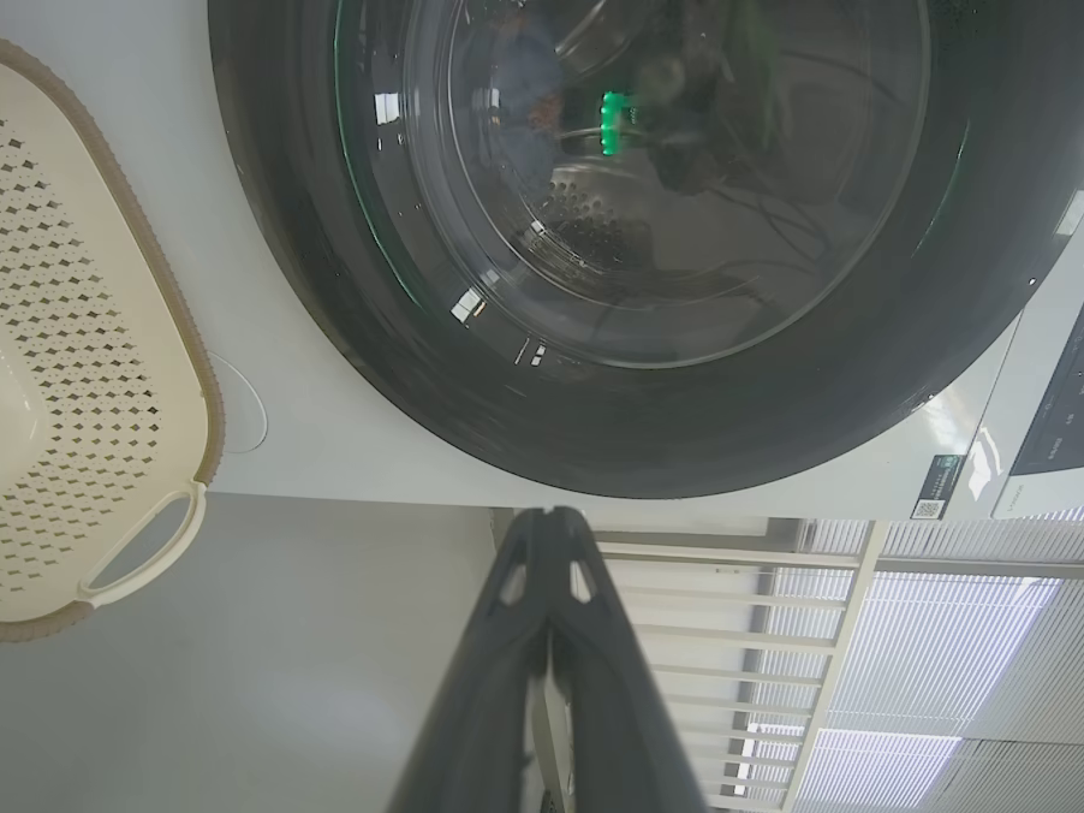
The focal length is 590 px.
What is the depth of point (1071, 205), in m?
0.267
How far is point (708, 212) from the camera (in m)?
0.381
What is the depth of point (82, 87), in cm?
35.3
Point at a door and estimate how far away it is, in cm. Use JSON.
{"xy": [638, 421], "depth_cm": 39.5}
